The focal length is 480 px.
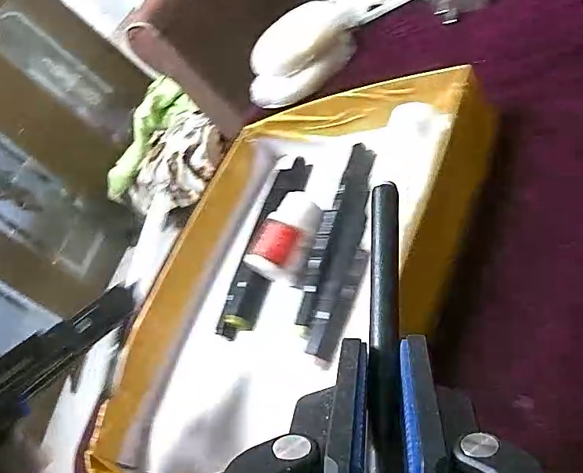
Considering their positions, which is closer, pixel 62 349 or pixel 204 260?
pixel 62 349

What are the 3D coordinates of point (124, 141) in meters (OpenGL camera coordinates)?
(-1.134, 0.625, -3.069)

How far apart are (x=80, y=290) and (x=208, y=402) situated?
2865 mm

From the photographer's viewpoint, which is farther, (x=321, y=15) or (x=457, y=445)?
(x=321, y=15)

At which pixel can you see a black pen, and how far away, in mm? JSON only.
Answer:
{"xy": [383, 329], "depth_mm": 123}

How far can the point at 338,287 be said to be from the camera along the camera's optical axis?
0.260 metres

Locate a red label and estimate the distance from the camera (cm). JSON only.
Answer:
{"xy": [281, 243], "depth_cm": 29.4}

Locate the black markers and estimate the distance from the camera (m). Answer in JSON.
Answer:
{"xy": [332, 243], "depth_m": 0.287}

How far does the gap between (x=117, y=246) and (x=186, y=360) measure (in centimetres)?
286.7

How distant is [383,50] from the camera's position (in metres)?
0.408

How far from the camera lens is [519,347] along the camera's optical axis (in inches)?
7.09

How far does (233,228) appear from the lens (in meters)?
0.403

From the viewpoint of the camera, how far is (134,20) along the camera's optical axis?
1.250m

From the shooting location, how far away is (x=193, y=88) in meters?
1.429

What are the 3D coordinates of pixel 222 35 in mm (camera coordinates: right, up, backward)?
(-228, 606, -1373)

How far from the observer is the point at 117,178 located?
235.6cm

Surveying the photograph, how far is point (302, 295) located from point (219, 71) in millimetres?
1252

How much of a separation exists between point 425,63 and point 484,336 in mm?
235

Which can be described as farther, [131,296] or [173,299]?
[173,299]

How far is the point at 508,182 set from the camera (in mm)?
230
